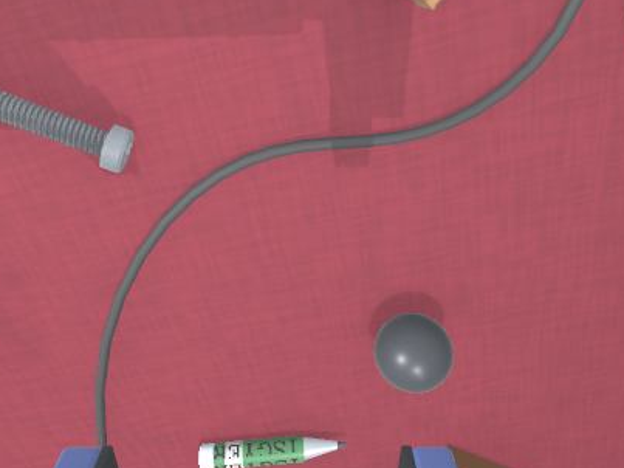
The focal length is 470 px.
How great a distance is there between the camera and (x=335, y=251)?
238 millimetres

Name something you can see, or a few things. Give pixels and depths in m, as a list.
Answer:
- marker (264, 451): 0.289 m
- ball (414, 352): 0.228 m
- bolt (30, 117): 0.181 m

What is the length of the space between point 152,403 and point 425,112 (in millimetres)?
222

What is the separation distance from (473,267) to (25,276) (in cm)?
22.6

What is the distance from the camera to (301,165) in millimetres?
214

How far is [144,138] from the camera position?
20.2 centimetres

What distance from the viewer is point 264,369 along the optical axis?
27.2 cm

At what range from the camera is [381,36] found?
190 millimetres

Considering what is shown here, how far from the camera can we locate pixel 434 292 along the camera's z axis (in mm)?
254

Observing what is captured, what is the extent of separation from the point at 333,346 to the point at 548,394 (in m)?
0.143

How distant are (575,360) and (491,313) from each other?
6.9 cm

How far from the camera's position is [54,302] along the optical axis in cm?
24.0

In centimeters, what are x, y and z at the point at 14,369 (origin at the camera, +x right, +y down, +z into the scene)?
(-16.5, 7.5, 25.9)

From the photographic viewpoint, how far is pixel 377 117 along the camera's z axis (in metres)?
0.206

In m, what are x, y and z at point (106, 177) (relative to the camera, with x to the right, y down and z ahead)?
(-0.092, -0.025, 0.209)
